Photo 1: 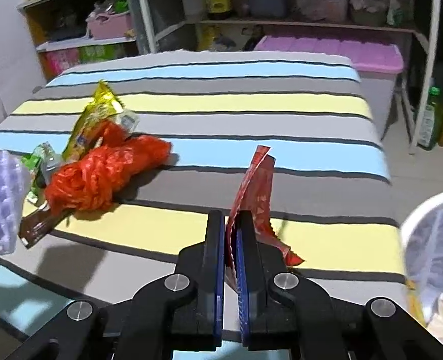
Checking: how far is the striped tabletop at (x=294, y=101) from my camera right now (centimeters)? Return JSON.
{"answer_cm": 36.9}
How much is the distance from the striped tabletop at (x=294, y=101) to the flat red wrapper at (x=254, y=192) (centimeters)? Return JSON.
{"answer_cm": 26.5}
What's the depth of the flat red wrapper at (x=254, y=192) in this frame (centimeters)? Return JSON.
{"answer_cm": 13.6}
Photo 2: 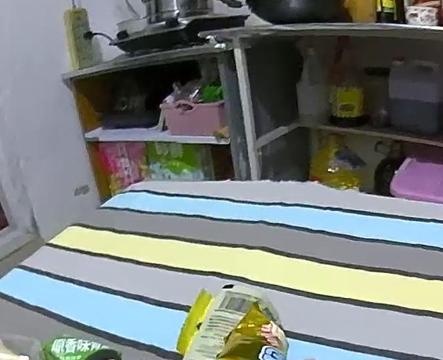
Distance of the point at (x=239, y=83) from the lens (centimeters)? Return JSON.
{"answer_cm": 108.5}
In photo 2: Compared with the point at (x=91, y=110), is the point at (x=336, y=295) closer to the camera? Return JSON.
{"answer": true}
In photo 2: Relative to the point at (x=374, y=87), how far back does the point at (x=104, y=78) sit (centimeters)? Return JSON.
{"answer_cm": 32.6}
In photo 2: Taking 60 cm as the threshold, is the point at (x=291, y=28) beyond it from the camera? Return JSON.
{"answer": true}
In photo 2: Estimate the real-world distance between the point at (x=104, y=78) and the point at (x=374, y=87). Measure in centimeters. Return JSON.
{"answer_cm": 96.3}
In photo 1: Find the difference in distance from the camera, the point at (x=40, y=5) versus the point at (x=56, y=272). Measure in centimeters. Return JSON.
{"answer_cm": 95.0}
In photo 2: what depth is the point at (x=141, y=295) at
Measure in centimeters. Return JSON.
{"answer_cm": 36.3}
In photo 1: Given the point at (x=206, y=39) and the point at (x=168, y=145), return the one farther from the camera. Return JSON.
{"answer": "point at (x=206, y=39)"}
